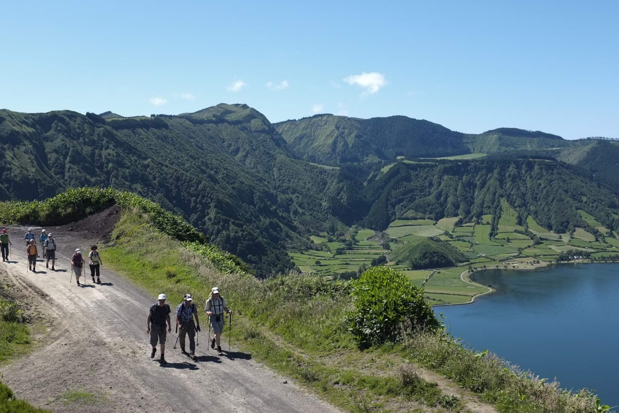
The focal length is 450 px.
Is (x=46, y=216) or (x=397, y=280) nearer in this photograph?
(x=397, y=280)

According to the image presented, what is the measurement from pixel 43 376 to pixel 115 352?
281 centimetres

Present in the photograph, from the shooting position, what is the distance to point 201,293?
23.1 metres

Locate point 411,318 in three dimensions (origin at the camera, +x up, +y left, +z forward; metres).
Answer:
(-4.00, -3.65, 16.25)

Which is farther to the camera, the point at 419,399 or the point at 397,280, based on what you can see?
the point at 397,280

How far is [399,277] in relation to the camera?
18516 millimetres

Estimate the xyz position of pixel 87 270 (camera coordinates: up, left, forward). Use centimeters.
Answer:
(-409, 1412, 2886)

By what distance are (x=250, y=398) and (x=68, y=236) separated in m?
31.6

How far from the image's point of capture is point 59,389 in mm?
12508

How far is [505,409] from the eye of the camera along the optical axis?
11164 millimetres

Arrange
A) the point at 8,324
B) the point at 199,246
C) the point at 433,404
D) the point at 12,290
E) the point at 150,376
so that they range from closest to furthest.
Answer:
the point at 433,404 < the point at 150,376 < the point at 8,324 < the point at 12,290 < the point at 199,246

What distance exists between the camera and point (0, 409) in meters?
8.88

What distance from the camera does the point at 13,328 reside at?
16.7m

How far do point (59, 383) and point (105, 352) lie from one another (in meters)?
2.93

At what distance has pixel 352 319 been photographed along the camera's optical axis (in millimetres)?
17266

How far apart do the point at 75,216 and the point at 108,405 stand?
35698 mm

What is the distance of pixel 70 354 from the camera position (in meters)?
15.5

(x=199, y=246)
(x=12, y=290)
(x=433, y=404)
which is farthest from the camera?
(x=199, y=246)

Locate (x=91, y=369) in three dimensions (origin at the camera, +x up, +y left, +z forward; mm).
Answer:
(-5110, 6842, 14273)

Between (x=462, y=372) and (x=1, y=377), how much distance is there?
13.1 metres

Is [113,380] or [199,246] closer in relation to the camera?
[113,380]

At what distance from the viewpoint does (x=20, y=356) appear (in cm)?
1485

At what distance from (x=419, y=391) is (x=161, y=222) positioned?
100 ft
